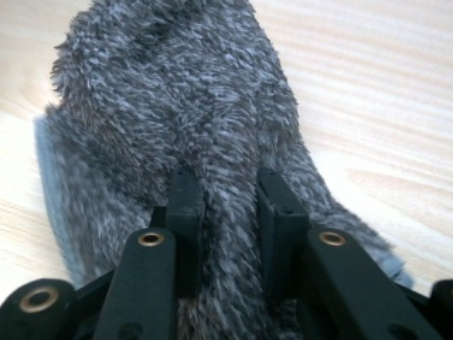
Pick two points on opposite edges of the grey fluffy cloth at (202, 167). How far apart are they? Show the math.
Real span ≈ 9.0 cm
Edges: (63, 249), (296, 112)
Apparent span = sqrt((296 - 63)^2 + (249 - 112)^2) = 270 px
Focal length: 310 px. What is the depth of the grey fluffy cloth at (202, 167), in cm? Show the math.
Distance from the camera = focal length * real span / apparent span = 310 * 9.0 / 270 = 10.3 cm
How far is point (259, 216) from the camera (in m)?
0.083
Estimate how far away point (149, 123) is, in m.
0.098
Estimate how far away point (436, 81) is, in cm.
17.1
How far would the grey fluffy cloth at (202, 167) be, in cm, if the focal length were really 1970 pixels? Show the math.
Distance from the camera = focal length * real span / apparent span = 1970 * 9.0 / 270 = 65.7 cm
